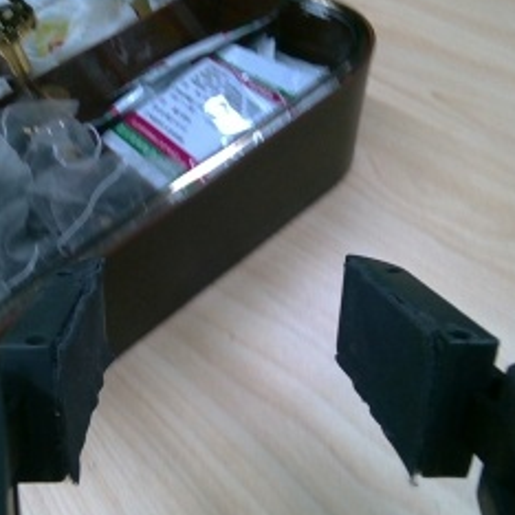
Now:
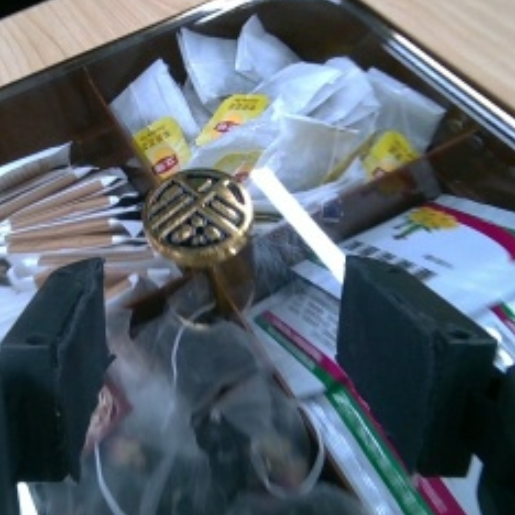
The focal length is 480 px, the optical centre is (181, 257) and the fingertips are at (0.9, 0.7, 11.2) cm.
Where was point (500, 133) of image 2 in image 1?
out of view
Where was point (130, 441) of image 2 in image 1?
out of view
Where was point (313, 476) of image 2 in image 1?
[94, 156]
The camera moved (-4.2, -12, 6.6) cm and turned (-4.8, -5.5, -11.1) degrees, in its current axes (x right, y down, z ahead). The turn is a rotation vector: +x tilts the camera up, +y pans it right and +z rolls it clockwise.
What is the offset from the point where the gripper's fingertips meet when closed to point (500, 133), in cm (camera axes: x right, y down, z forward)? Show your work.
Same point in image 1: out of view, so can't triangulate
Depth ≈ 17.8 cm
Right of the camera = (x - centre x) × depth / focal length = (500 - 181) × 17.8 / 480 = 11.8 cm
Down from the camera = (y - centre y) × depth / focal length = (133 - 257) × 17.8 / 480 = -4.6 cm
Offset = (right, down, depth) - fingertips = (11.8, -4.6, 17.8) - (0.9, 0.7, 11.2) = (10.9, -5.3, 6.6) cm
Would closing now pinch that exact spot? no
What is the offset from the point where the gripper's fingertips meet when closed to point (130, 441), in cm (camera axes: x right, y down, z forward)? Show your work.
Same point in image 1: out of view, so can't triangulate
Depth ≈ 13.2 cm
Right of the camera = (x - centre x) × depth / focal length = (130 - 181) × 13.2 / 480 = -1.4 cm
Down from the camera = (y - centre y) × depth / focal length = (441 - 257) × 13.2 / 480 = 5.1 cm
Offset = (right, down, depth) - fingertips = (-1.4, 5.1, 13.2) - (0.9, 0.7, 11.2) = (-2.3, 4.4, 2.0) cm
Would closing now pinch that exact spot? no
